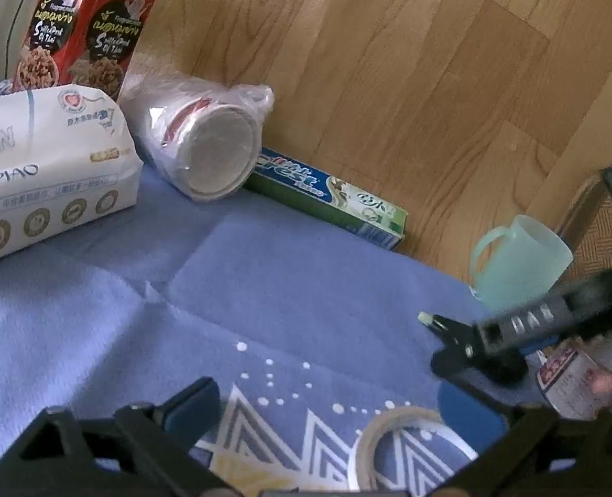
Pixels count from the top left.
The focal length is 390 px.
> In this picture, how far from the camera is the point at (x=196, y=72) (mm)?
approx. 415 millimeters
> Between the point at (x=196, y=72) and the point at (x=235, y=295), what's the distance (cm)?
approx. 32.1 centimeters
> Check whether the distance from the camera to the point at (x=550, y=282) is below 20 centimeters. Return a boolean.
false
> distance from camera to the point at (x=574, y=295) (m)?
approx. 0.158 meters
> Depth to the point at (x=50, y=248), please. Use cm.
approx. 18.1 centimeters
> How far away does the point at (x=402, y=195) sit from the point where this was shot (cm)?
approx. 44.3 centimeters
